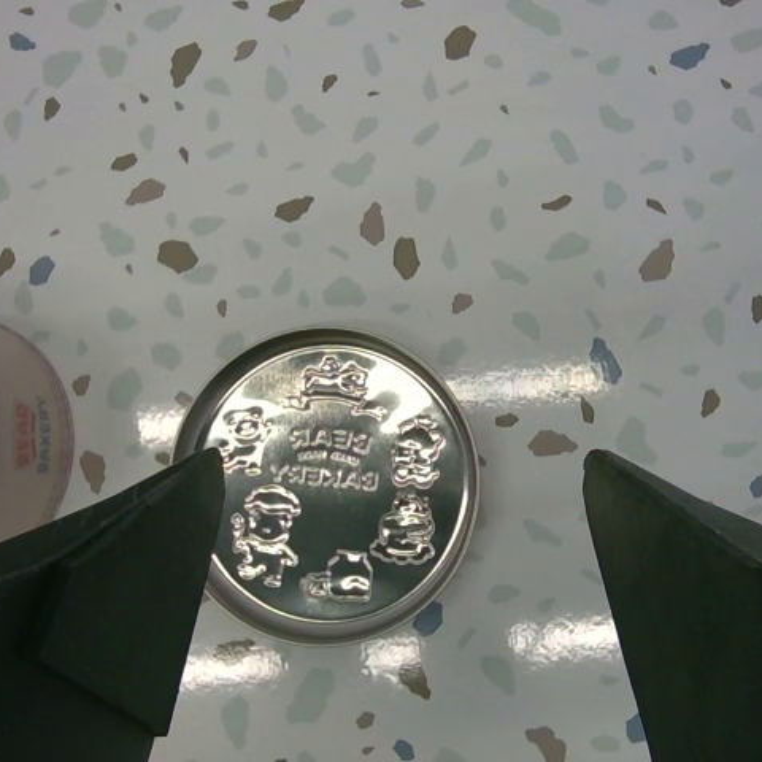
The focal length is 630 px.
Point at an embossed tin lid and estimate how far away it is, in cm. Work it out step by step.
Location: (351, 469)
Opposite edges: (295, 332), (370, 635)
Size in pixels = √((370 - 295)² + (635 - 332)²) = 312 px
Physical size ≈ 13.9 cm
Distance = focal length · physical size / size in pixels = 630 · 13.9 / 312 = 28.1 cm
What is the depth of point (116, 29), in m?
0.322
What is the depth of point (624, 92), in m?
0.295
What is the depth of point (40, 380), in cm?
28.5
